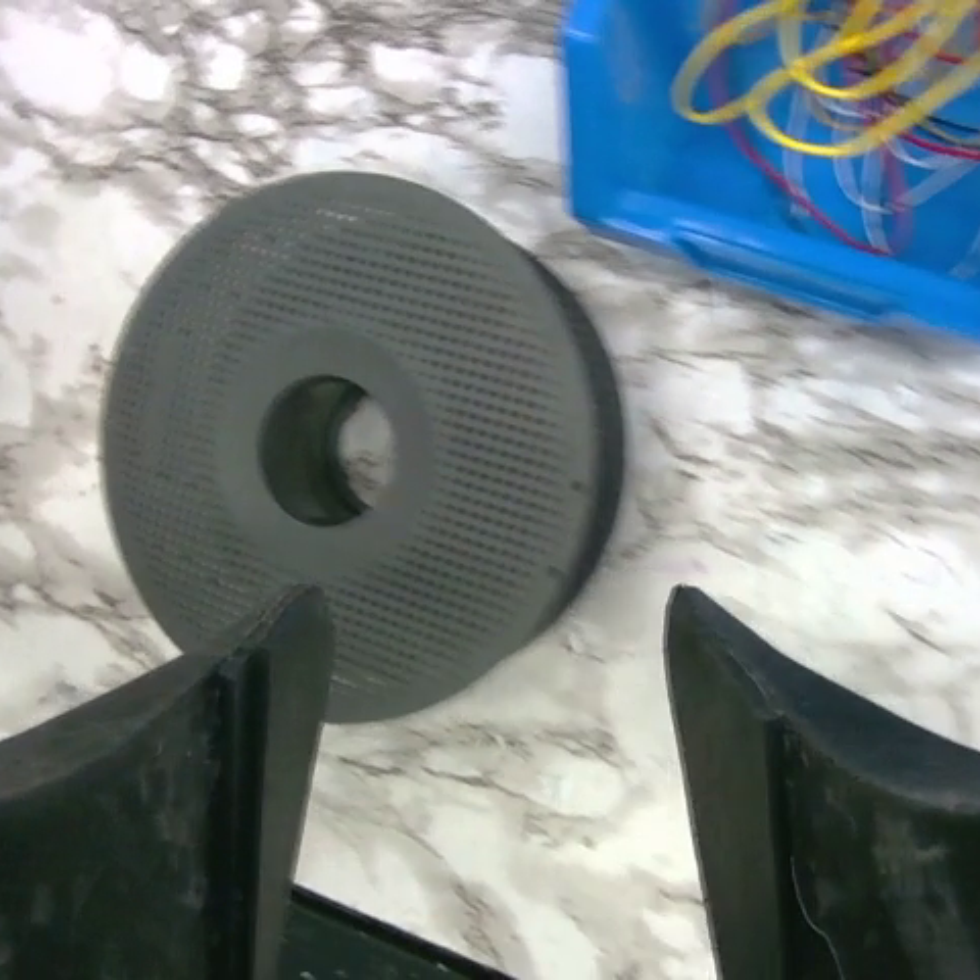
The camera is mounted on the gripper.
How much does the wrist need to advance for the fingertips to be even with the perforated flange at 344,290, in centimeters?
17.6

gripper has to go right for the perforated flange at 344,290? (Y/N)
N

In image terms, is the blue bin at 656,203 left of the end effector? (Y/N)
N

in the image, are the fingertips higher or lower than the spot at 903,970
higher

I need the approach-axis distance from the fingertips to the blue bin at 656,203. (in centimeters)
17.9

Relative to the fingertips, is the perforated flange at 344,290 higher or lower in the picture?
higher

